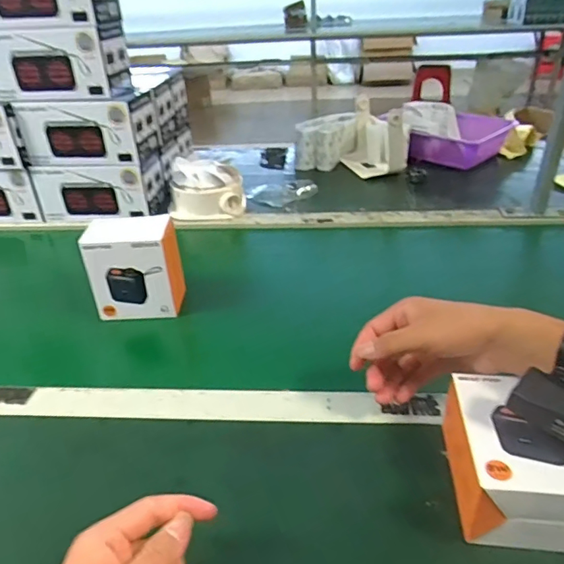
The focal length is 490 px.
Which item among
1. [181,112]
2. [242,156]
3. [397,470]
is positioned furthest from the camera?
[242,156]

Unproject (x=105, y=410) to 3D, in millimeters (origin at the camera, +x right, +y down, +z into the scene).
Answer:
(-171, 125, 472)

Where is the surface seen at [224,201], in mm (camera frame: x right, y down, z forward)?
(-99, -139, 837)

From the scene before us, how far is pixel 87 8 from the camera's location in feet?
2.287

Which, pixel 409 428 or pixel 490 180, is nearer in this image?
pixel 409 428

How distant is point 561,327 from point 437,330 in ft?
0.288

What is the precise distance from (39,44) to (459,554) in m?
0.827

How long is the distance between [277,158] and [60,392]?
0.743 m

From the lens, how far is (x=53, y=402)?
485 mm

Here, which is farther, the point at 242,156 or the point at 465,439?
the point at 242,156

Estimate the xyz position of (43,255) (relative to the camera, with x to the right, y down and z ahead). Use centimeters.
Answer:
(-43.4, -4.9, 88.8)

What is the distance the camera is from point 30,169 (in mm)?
810

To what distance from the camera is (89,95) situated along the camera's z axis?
752mm

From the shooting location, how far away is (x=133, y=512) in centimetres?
30.4

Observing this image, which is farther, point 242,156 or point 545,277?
point 242,156

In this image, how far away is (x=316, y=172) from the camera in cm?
105.2

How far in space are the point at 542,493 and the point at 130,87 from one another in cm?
80.1

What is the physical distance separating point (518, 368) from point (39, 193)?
0.782m

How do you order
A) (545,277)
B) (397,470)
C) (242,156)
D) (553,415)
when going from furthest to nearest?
(242,156), (545,277), (397,470), (553,415)

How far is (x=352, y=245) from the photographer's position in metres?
0.989

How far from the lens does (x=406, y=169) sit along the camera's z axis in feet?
3.270

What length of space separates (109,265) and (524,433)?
0.461 meters

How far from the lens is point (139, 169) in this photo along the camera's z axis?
2.628ft
